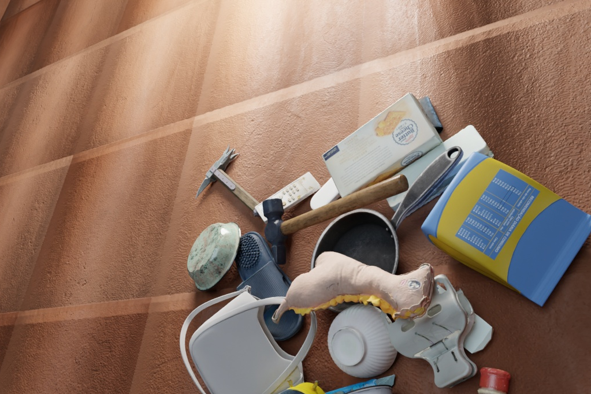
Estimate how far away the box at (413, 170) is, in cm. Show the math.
Opposite edges: (387, 202), (483, 138)
Physical span across the view ~ 20.5 cm
Span in the image = sqrt((483 - 387)**2 + (202 - 138)**2) = 115 px
Focal length ~ 530 px
Depth = focal length * physical span / span in the image = 530 * 20.5 / 115 = 94.5 cm
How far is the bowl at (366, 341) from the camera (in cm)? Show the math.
Opposite edges: (361, 304), (361, 378)
Physical span across the view ~ 11.7 cm
Span in the image = 378 - 304 = 74 px
Depth = focal length * physical span / span in the image = 530 * 11.7 / 74 = 83.8 cm
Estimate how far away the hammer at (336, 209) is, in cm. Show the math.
Opposite edges: (273, 255), (404, 176)
Physical span across the view ~ 27.4 cm
Span in the image = sqrt((404 - 273)**2 + (255 - 176)**2) = 153 px
Depth = focal length * physical span / span in the image = 530 * 27.4 / 153 = 94.9 cm
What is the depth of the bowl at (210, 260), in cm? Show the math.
Opposite edges: (231, 222), (198, 289)
Physical span across the view ~ 15.6 cm
Span in the image = sqrt((231 - 198)**2 + (289 - 222)**2) = 75 px
Depth = focal length * physical span / span in the image = 530 * 15.6 / 75 = 110.2 cm
